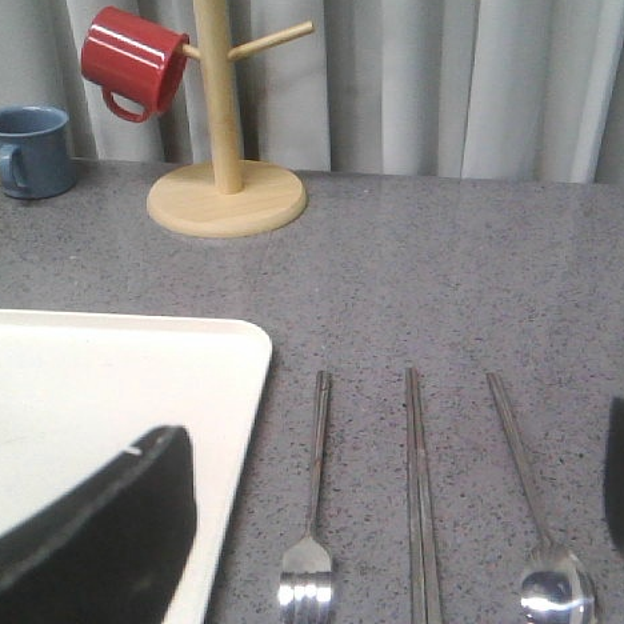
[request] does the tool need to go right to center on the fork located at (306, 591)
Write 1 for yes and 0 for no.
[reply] 0
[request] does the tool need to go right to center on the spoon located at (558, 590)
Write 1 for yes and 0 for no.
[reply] 1
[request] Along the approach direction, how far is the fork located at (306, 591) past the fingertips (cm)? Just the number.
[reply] 14.6
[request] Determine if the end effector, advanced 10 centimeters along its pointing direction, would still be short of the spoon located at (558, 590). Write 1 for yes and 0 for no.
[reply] 1
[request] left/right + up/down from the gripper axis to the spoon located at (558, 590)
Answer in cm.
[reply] 7.7 to the right; 18.0 down
